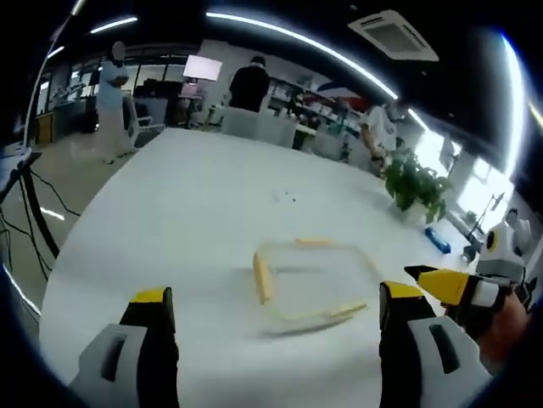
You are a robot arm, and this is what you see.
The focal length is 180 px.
Where along the depth axis is the white worktop at (187, 212), counting from the camera in meters? Just the number.
0.320
Find the depth of the spot at pixel (334, 235). Use meters. Just the number.
0.409
Tell me the distance from the viewpoint to the container at (310, 276). Use meters. Just the number.
0.282
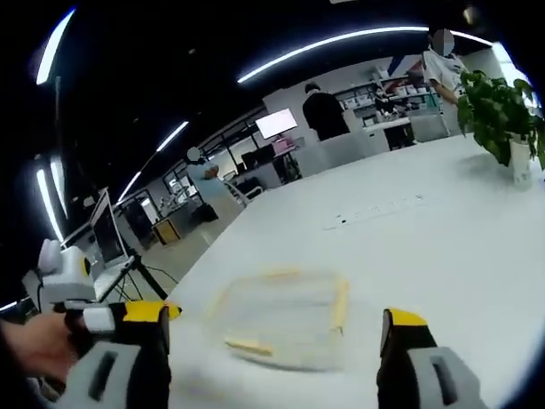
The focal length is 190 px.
Where along the depth axis is the spot at pixel (166, 189), counting from the camera in meters? Just the number.
5.510
Find the depth of the spot at pixel (343, 249). Use meters. Just the number.
0.338
Tell me the distance from the viewpoint to the spot at pixel (178, 173). Use meters. Just the number.
5.345
